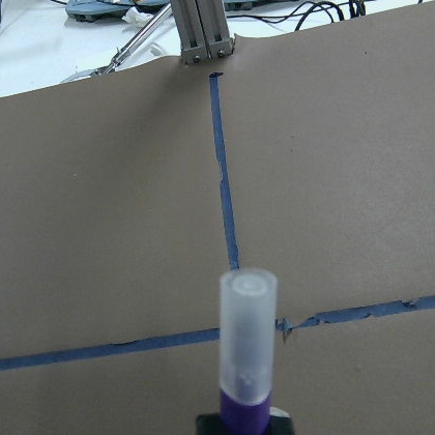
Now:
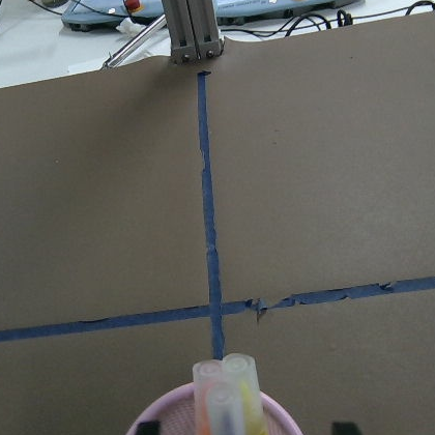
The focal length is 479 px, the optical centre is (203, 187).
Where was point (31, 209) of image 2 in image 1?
[53, 227]
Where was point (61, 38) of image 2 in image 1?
[67, 30]
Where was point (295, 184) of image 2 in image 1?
[314, 195]
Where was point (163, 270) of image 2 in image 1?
[187, 290]
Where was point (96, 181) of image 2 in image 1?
[115, 195]
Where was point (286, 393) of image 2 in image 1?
[314, 415]
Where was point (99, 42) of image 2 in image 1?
[106, 34]
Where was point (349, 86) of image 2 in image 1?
[365, 85]
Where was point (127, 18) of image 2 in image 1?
[133, 7]
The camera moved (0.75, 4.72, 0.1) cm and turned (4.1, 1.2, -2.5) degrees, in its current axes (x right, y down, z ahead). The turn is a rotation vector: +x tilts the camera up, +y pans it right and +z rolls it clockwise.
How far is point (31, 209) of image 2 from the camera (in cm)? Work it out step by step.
In image 1: (53, 227)
Lens distortion: small
Without the rotation = (53, 227) rotated by (-4.1, -1.2, 2.5) degrees = (38, 255)
Shift in y = 255 - 209 = 46 px
Pixels from centre = 255 - 187 = 68 px
Depth = (focal length * move down - pixels from centre * move ahead) / shift = (479 * 4.72 - 68 * 0.1) / 46 = (2260.88 - 6.8) / 46 = 2254.08 / 46 = 49.0 cm
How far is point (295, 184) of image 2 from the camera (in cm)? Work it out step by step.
In image 1: (314, 195)
Lens distortion: small
Without the rotation = (314, 195) rotated by (-4.1, -1.2, 2.5) degrees = (303, 234)
Shift in y = 234 - 184 = 50 px
Pixels from centre = 234 - 187 = 47 px
Depth = (focal length * move down - pixels from centre * move ahead) / shift = (479 * 4.72 - 47 * 0.1) / 50 = (2260.88 - 4.7) / 50 = 2256.18 / 50 = 45.1 cm
